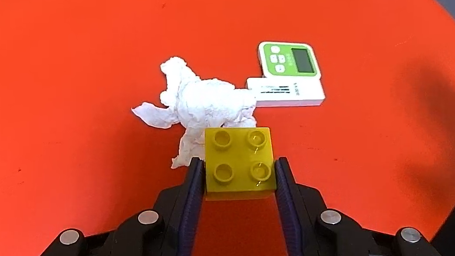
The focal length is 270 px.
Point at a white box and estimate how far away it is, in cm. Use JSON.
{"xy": [287, 91], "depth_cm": 19.1}
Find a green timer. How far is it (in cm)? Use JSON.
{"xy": [290, 58], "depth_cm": 21.1}
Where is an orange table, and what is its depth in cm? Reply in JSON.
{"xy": [63, 68], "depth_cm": 18.4}
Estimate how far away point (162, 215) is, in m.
0.079
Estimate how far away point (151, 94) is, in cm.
18.3
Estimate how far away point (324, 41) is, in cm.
23.9
